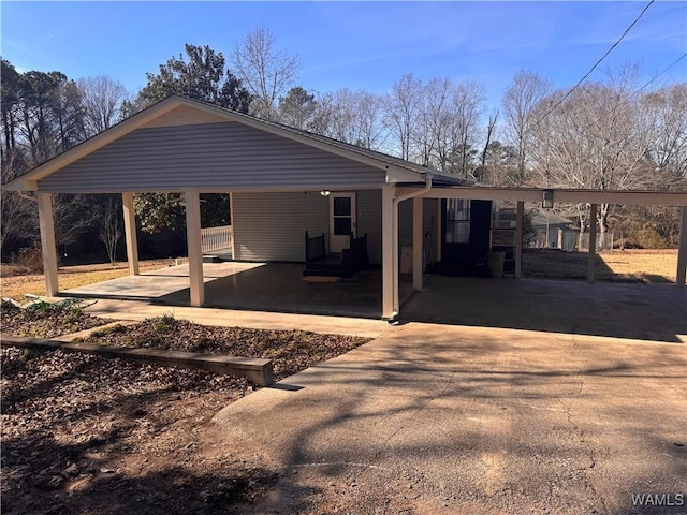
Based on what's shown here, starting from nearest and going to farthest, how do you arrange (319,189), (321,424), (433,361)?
1. (321,424)
2. (433,361)
3. (319,189)

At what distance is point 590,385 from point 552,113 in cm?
3001

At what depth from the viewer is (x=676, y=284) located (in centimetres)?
1172

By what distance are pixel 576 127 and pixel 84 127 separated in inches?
1306

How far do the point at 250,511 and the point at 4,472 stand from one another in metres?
1.88

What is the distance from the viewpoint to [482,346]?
6750 millimetres

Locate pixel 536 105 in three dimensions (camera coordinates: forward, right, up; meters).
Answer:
(33.81, 14.08, 11.10)

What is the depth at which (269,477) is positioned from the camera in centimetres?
312

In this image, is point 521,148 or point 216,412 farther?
point 521,148

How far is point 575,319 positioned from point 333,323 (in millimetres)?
4449

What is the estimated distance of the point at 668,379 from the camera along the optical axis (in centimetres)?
547

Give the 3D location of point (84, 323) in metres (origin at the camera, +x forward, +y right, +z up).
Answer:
(7.77, -4.36, -1.11)

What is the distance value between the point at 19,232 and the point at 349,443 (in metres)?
22.0

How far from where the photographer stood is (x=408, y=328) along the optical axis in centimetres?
779

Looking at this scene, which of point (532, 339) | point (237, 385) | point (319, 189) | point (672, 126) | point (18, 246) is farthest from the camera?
point (672, 126)

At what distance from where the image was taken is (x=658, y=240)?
22578mm

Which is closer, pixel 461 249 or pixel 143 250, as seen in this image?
pixel 461 249

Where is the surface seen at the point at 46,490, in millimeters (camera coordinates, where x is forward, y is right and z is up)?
(3002, -1926, -1515)

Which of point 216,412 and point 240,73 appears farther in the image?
point 240,73

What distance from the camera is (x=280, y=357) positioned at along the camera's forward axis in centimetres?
598

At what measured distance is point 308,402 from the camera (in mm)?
4422

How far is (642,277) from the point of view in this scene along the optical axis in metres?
13.2

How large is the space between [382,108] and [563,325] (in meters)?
32.4
